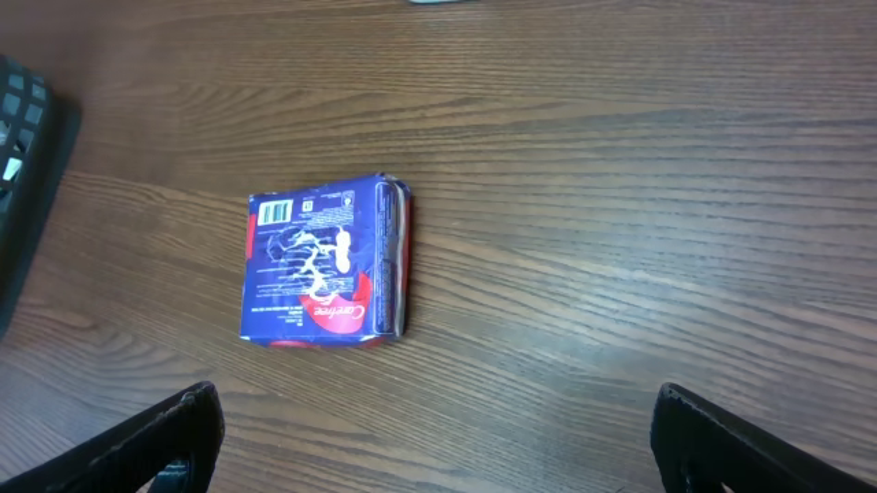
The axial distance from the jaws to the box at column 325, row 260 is 21 cm.
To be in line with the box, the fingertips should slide 8 cm left.
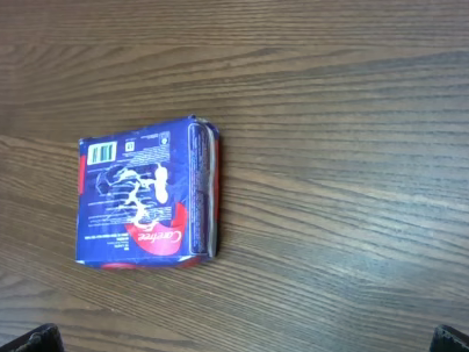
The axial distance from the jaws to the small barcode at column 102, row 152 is 25 cm.
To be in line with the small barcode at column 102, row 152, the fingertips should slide 13 cm left.
